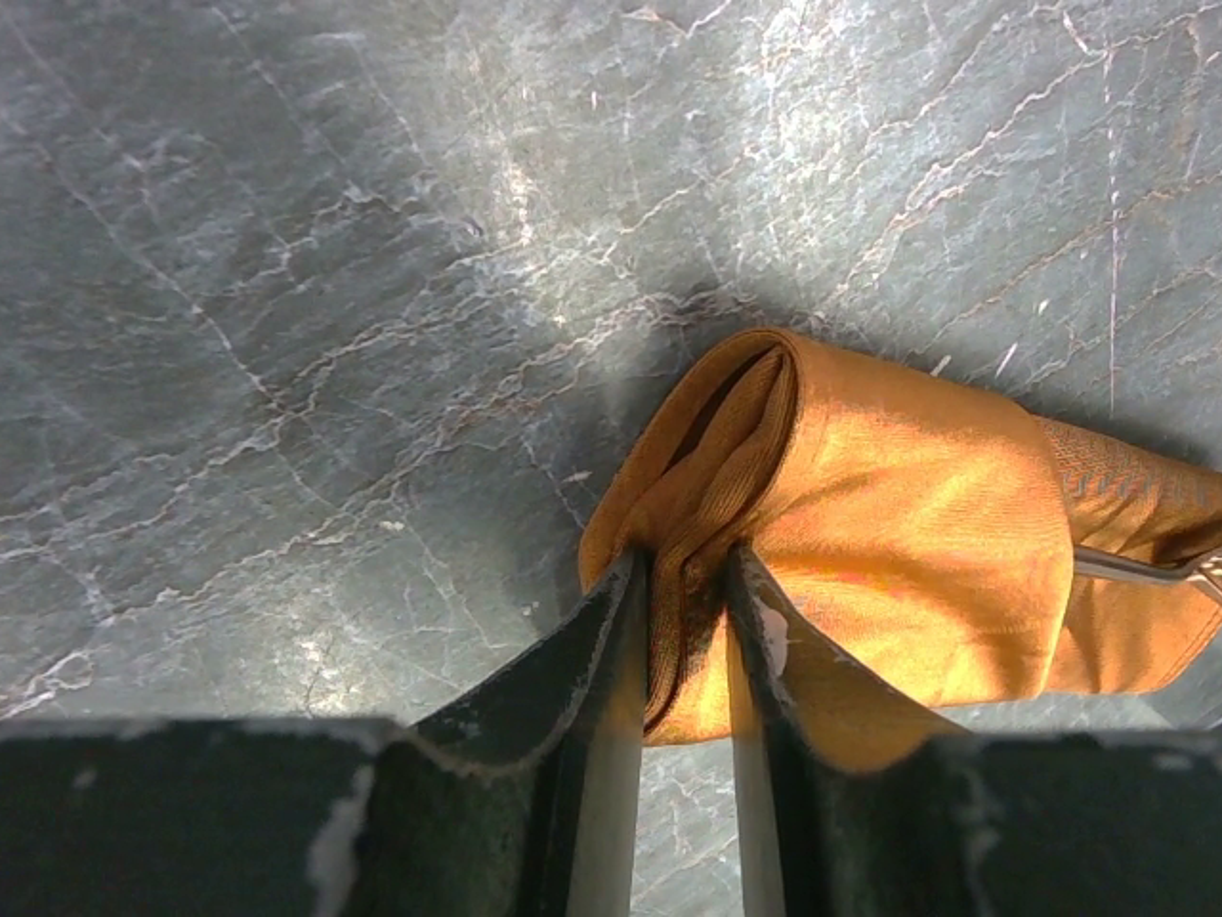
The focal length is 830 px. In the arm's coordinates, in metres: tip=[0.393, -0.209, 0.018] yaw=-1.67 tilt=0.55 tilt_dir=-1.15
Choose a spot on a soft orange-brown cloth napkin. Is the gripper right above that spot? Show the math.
Soft orange-brown cloth napkin: at (909, 497)
Where the gripper would land: (683, 564)
Offset right in the picture ≈ 0.041 m
Offset up in the picture ≈ 0.007 m
Picture right, in the arm's axes = (cos(yaw), sin(yaw)) = (cos(-1.67), sin(-1.67)) = (-0.099, -0.995)
Picture up, in the arm's axes = (-sin(yaw), cos(yaw)) = (0.995, -0.099)
Move = offset right × picture right + offset up × picture up = 0.041 × (-0.099, -0.995) + 0.007 × (0.995, -0.099) = (0.003, -0.041) m
Target = tip + move = (0.393, -0.209) + (0.003, -0.041) = (0.396, -0.250) m
Distance to move = √(0.003² + (-0.041)²) = 0.041 m
Lined up (within 0.02 m)? 0.041 ≥ 0.02, so no
